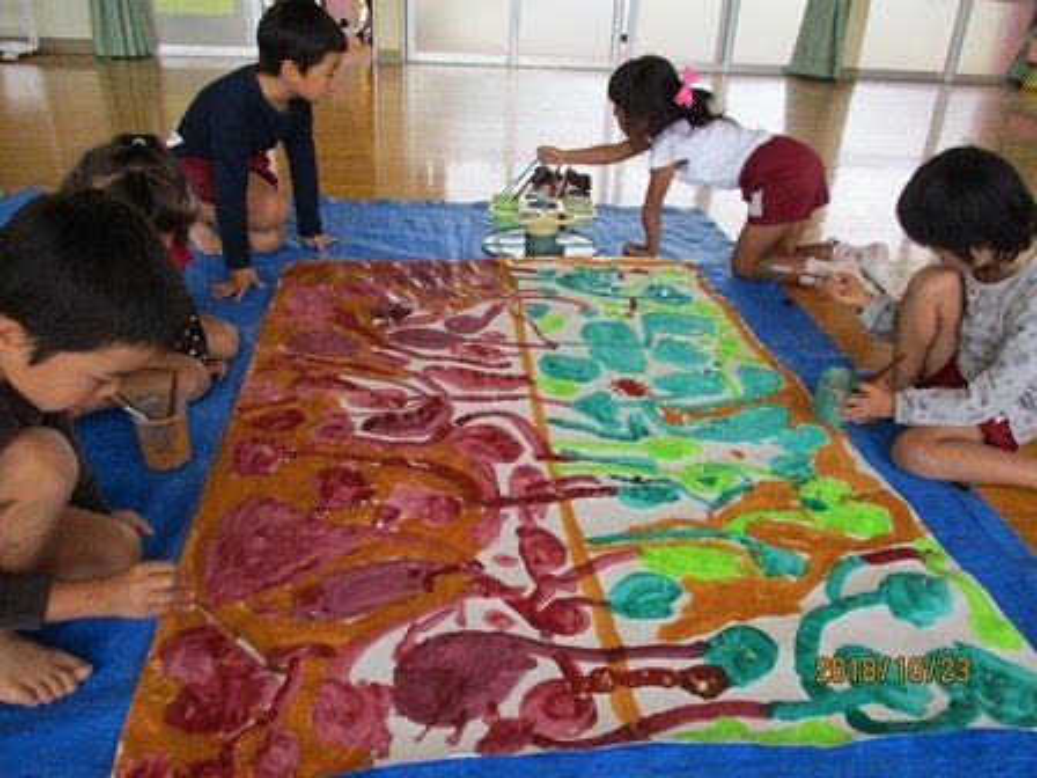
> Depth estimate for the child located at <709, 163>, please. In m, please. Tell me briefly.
Maybe 2.81 metres.
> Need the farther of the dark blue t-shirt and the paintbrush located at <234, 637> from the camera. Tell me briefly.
Probably the dark blue t-shirt.
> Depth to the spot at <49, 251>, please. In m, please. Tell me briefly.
Estimated at 1.54 metres.
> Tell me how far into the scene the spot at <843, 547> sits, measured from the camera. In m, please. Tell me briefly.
Around 1.95 metres.
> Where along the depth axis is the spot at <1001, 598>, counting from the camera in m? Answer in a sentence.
It's roughly 1.90 metres from the lens.
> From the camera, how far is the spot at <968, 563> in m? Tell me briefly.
Maybe 1.96 metres.
